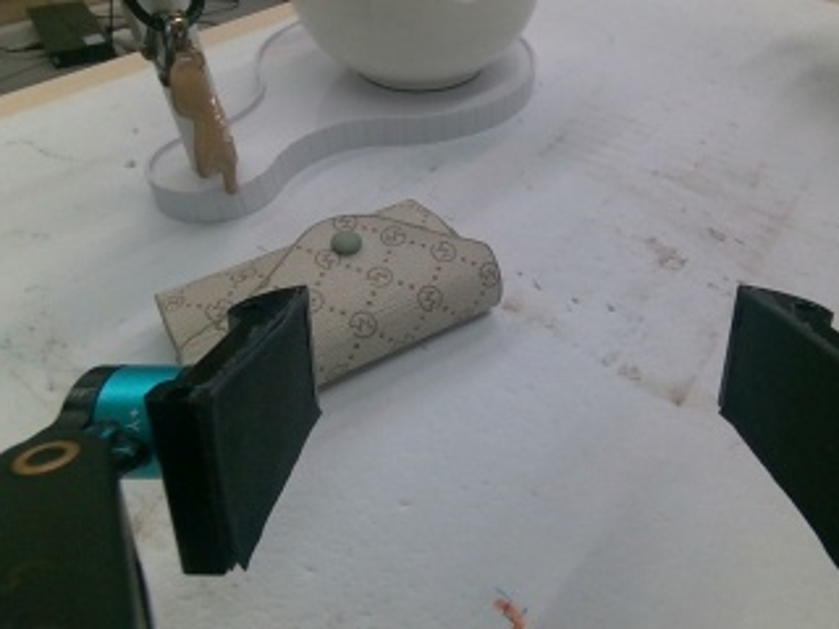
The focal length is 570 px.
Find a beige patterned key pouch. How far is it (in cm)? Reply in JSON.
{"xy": [397, 276], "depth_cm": 19.0}
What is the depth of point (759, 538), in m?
0.161
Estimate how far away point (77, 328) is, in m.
0.206
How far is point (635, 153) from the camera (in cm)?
30.3
